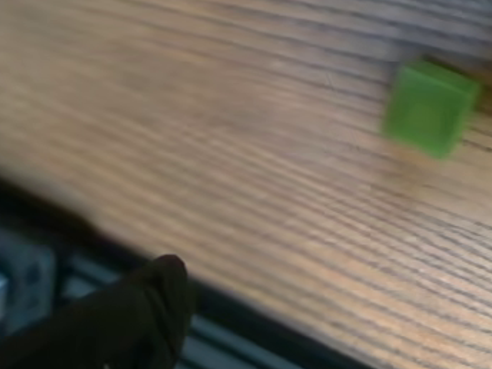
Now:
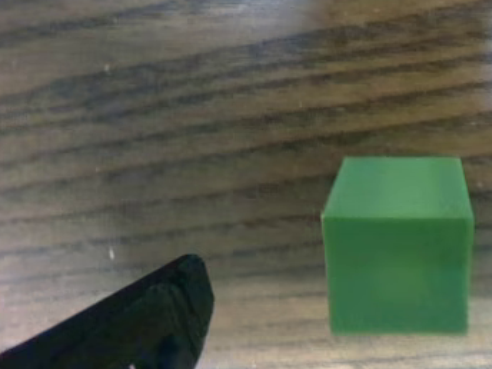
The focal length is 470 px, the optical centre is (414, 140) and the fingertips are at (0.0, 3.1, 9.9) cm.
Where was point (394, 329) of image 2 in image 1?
[409, 138]
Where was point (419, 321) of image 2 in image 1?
[424, 139]
